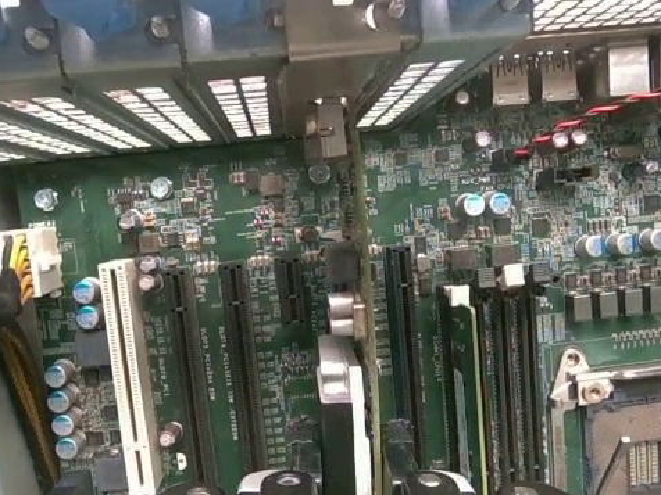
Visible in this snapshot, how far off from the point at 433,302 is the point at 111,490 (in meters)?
0.14

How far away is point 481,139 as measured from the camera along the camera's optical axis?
19.9 cm

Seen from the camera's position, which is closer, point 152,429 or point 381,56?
point 381,56

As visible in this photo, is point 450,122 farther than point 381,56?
Yes

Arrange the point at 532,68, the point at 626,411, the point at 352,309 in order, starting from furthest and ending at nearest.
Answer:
the point at 626,411 → the point at 532,68 → the point at 352,309

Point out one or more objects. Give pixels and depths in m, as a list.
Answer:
- green motherboard (252, 282): 0.206 m
- gpu (345, 448): 0.134 m

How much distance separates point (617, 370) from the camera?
218 millimetres

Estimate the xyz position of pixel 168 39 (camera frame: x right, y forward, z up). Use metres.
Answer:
(-0.028, 0.093, 0.035)

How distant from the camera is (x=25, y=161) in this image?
0.19 meters

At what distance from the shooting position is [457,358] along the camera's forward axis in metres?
0.20

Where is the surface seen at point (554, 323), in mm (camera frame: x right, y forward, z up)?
(89, 217, -30)

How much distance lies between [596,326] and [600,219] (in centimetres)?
4.3

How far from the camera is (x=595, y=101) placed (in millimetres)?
195

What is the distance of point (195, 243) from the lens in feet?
0.67

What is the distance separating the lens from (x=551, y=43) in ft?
0.60

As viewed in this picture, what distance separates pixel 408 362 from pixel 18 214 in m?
0.16

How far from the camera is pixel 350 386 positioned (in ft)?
0.46

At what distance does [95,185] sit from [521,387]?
180 mm
